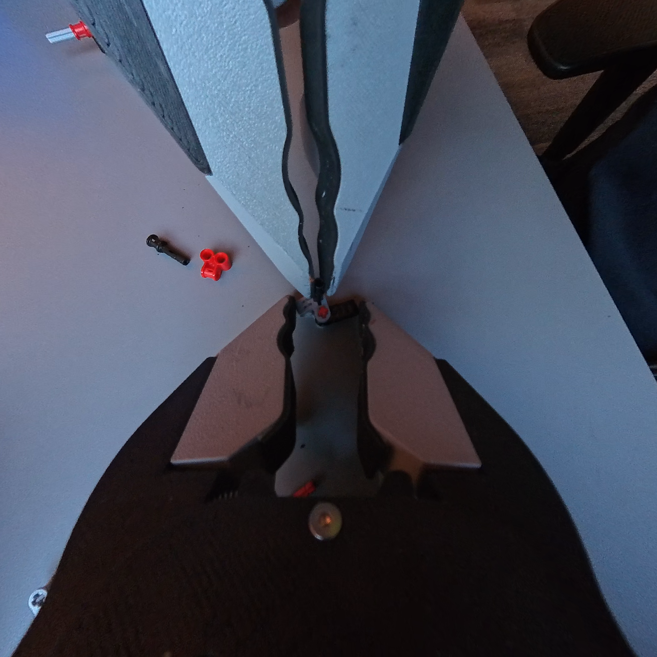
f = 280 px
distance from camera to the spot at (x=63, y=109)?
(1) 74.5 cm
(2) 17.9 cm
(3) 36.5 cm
(2) 17.9 cm
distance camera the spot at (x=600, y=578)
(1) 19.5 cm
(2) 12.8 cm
(2) 12.8 cm
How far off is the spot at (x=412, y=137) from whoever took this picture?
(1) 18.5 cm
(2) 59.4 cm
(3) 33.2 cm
(1) 18.5 cm
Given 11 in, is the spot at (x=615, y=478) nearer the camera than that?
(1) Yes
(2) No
(1) Yes
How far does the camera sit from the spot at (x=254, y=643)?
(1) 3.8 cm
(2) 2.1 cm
(1) 3.8 cm
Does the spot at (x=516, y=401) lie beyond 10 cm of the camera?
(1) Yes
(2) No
(1) Yes
